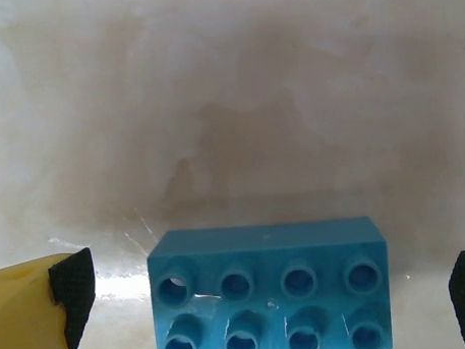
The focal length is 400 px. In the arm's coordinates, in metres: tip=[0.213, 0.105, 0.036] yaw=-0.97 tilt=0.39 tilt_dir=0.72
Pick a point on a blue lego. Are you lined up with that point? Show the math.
Blue lego: at (295, 290)
Spot straight below the gripper: (272, 255)
Error right in the picture ≈ 0.006 m
Error up in the picture ≈ -0.009 m
Picture right, in the arm's axes = (cos(yaw), sin(yaw)) = (cos(-0.97), sin(-0.97)) = (0.565, -0.825)
Picture up, in the arm's axes = (-sin(yaw), cos(yaw)) = (0.825, 0.565)
Move = error right × picture right + error up × picture up = 0.006 × (0.565, -0.825) + (-0.009) × (0.825, 0.565) = (-0.004, -0.010) m
Target = tip + move = (0.213, 0.105) + (-0.004, -0.010) = (0.209, 0.095) m
Distance to move = √((-0.004)² + (-0.010)²) = 0.011 m
Lined up (within 0.02 m)? 0.011 < 0.02, so yes
